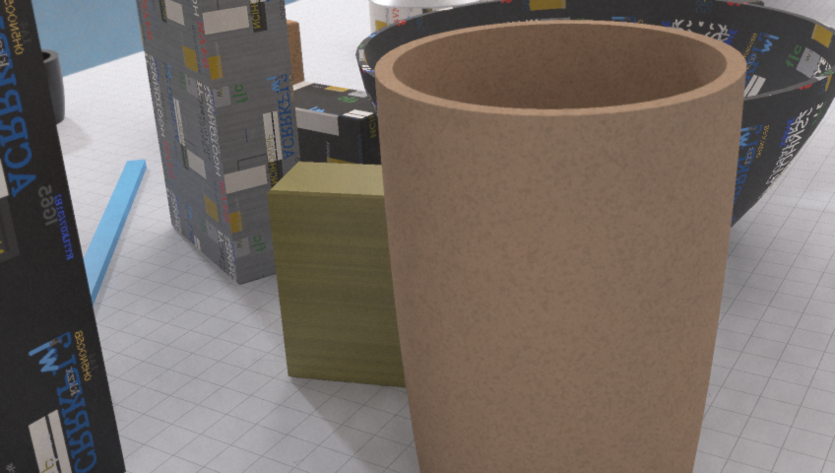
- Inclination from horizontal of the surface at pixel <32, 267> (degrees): 90
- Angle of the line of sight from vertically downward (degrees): 66
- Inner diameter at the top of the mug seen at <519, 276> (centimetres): 7.2
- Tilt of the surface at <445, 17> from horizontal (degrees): 79
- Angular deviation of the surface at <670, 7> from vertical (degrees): 11
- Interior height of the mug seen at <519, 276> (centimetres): 10.1
